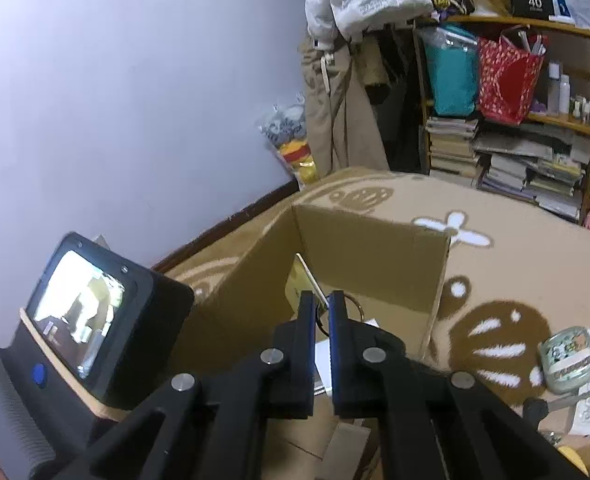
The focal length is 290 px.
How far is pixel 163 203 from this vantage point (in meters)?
1.094

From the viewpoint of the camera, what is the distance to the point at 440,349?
22.7 cm

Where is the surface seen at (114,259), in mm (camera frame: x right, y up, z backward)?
(-78, -9, -106)

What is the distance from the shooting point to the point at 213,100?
3.430ft

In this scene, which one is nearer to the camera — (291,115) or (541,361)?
(541,361)

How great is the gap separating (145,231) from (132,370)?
1.154m

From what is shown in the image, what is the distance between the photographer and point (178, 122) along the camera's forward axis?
100.6 centimetres

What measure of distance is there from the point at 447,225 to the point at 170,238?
110.8 centimetres

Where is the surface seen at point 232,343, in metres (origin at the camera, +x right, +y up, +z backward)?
(-0.053, -0.086, -0.224)

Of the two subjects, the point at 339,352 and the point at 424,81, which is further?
the point at 424,81

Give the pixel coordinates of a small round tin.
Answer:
[567,359]

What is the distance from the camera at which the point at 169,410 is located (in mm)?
58

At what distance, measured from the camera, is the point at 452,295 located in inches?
10.36

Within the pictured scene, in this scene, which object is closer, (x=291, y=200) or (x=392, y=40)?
(x=291, y=200)

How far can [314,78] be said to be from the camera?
0.962 meters

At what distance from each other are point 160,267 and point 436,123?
1.255m

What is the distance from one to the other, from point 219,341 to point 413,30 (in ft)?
3.383

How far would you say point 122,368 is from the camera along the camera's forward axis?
0.080 metres
